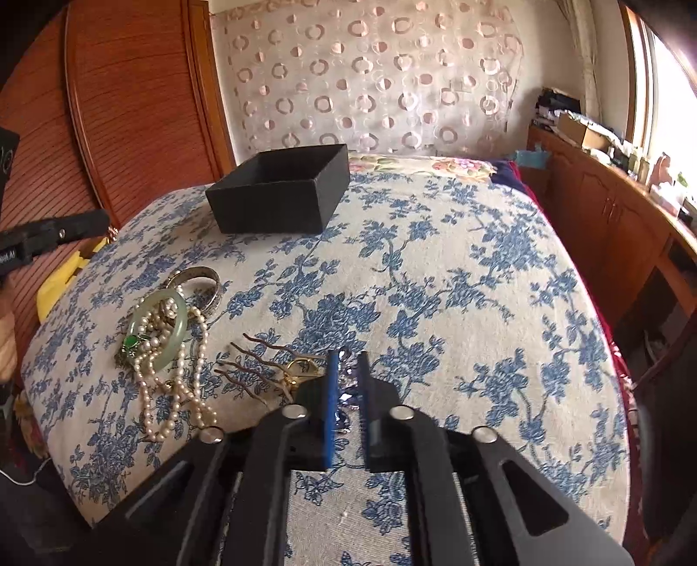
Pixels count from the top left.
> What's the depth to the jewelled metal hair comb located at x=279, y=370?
154mm
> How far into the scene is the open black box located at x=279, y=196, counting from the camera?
229mm
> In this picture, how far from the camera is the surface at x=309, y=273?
214mm
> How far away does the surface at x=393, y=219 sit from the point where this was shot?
262mm
